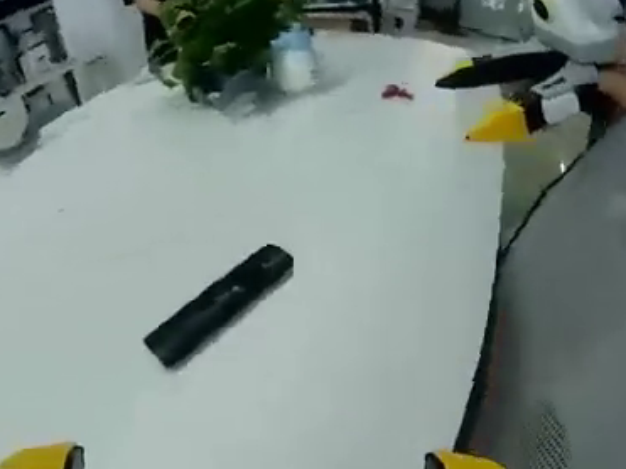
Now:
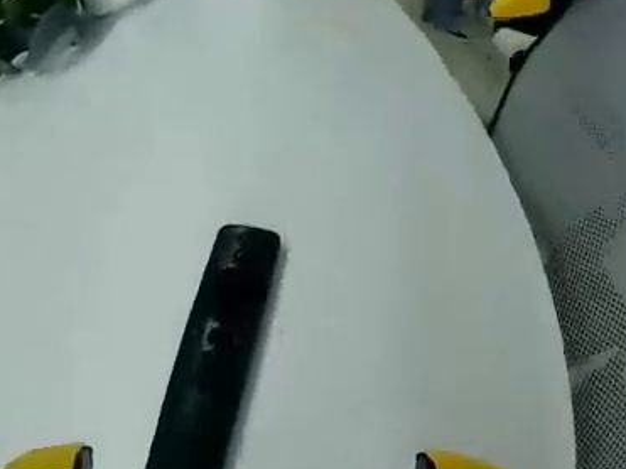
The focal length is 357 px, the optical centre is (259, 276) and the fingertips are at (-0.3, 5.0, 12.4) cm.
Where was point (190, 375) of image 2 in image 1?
[203, 304]
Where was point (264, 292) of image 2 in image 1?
[265, 287]
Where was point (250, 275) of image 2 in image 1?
[267, 273]
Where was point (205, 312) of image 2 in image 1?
[233, 281]
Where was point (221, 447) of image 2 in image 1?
[192, 344]
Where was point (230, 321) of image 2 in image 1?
[249, 290]
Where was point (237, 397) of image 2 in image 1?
[214, 328]
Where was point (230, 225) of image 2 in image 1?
[275, 246]
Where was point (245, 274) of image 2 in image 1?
[266, 271]
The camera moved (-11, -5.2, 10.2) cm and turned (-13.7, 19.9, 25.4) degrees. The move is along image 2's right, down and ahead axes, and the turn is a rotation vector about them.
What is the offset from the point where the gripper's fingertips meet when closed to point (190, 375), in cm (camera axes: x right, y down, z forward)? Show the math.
In image 1: (203, 304)
Lens distortion: small
Without the rotation = (203, 304) rotated by (13.7, -19.9, -25.4) degrees = (67, 272)
Shift in x = 67 - 190 = -123 px
Pixels from centre = 67 - 259 = -192 px
Depth = (focal length * move right - pixels from centre * move ahead) / shift = (357 * (-11) - (-192) * 10.2) / (-123) = (-3927 - (-1958.4)) / (-123) = -1968.6 / (-123) = 16.0 cm
Right of the camera ~ -3.2 cm
Down from the camera ~ 4.7 cm
Offset = (right, down, depth) - fingertips = (-3.2, 4.7, 16.0) - (-0.3, 5.0, 12.4) = (-2.9, -0.3, 3.6) cm
Between the fingers? no
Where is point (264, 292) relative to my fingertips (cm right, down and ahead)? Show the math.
In image 1: (265, 287)
Lens distortion: small
Without the rotation = (265, 287) rotated by (13.7, -19.9, -25.4) degrees = (124, 226)
Shift in x = 124 - 264 = -140 px
Pixels from centre = 124 - 259 = -135 px
Depth = (focal length * move right - pixels from centre * move ahead) / shift = (357 * (-11) - (-135) * 10.2) / (-140) = (-3927 - (-1377)) / (-140) = -2550 / (-140) = 18.2 cm
Right of the camera = (x - centre x) * depth / focal length = (264 - 259) * 18.2 / 357 = 0.3 cm
Down from the camera = (y - centre y) * depth / focal length = (292 - 276) * 18.2 / 357 = 0.8 cm
Offset = (right, down, depth) - fingertips = (0.3, 0.8, 18.2) - (-0.3, 5.0, 12.4) = (0.6, -4.2, 5.8) cm
Between the fingers? no
